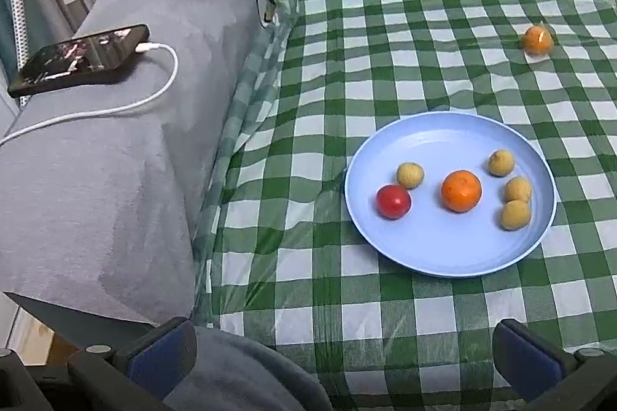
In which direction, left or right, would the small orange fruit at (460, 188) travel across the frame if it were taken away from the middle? right
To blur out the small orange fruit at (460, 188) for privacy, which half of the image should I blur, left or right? right
